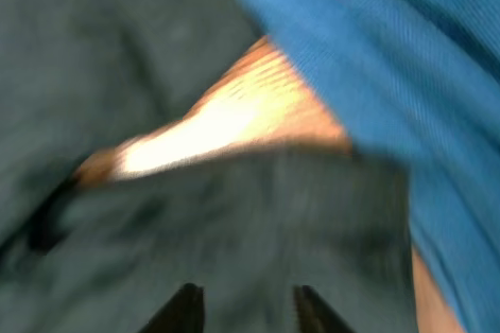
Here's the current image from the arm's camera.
Input: Tell me which way, left or right, the TCP should go for the black fabric at x=57, y=67.
Output: left
Input: Report the distance the black fabric at x=57, y=67 lies ahead of the fingertips along the gripper's heading. Report lengths in cm.
Output: 11.4
Input: How far do you have to raise or lower the gripper, in its own frame, to point straight at the black fabric at x=57, y=67? Report lengths in cm.
Output: 4.8 up
